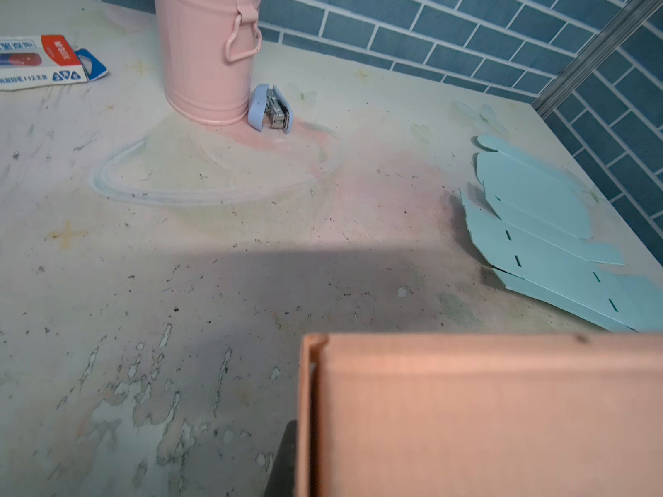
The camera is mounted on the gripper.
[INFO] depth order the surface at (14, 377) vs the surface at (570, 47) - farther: The surface at (570, 47)
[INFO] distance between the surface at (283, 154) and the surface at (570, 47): 698 millimeters
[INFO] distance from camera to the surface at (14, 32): 278 millimeters
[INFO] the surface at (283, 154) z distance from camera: 327 millimeters
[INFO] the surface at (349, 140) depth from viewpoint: 389 millimeters
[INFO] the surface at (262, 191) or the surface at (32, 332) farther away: The surface at (262, 191)
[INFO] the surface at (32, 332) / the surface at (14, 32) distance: 315 millimeters
